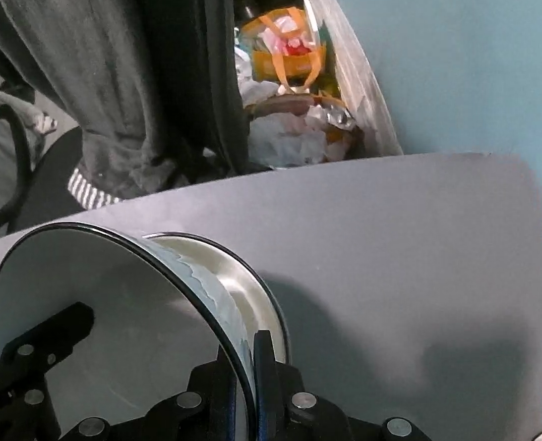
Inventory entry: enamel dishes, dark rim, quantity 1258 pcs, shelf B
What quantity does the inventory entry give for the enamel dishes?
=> The entry gives a quantity of 1258 pcs.
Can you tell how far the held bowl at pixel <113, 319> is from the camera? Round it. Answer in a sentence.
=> The held bowl at pixel <113, 319> appears at a camera distance of 13 centimeters.
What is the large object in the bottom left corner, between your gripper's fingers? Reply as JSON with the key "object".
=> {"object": "bowl"}
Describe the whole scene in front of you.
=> My gripper is holding a pale, dark-rimmed piece of tableware over a light grey table, with another dark-rimmed piece just behind it. Beyond the table edge, dark grey fabric hangs on the left, and there is a cluttered pile of bags and plastic in the middle. A plain pale blue surface fills the upper right.
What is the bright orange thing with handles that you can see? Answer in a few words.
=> An orange bag
